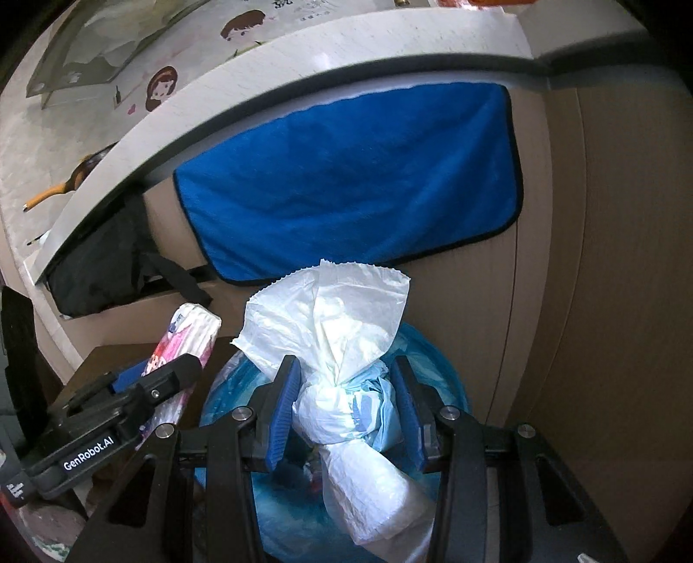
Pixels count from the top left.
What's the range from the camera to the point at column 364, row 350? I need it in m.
Its depth is about 0.120m.
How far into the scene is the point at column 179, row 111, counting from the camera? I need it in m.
I'd estimate 0.189m.
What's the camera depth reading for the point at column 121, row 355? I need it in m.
Maybe 0.422m.
